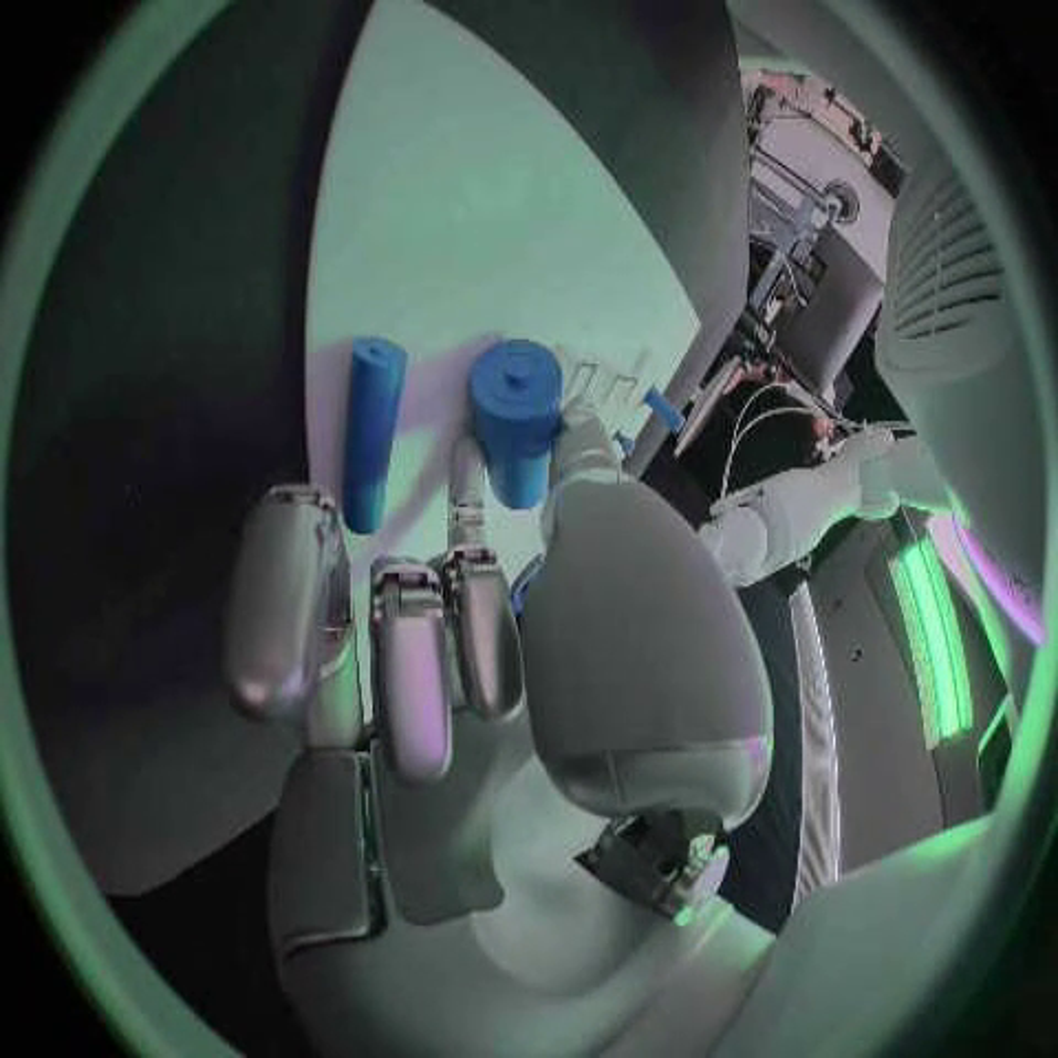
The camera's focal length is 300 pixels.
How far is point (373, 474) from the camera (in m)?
0.083
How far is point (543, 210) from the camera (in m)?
0.081
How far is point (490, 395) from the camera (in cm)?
10.6
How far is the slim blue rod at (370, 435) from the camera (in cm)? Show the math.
True size ≈ 5.1 cm
Edge pixels: (360, 534), (382, 337)
Size in the image = √((382 - 360)² + (534 - 337)²) = 198 px
Distance from the camera = focal length · true size / size in the image = 300 · 5.1 / 198 = 7.7 cm
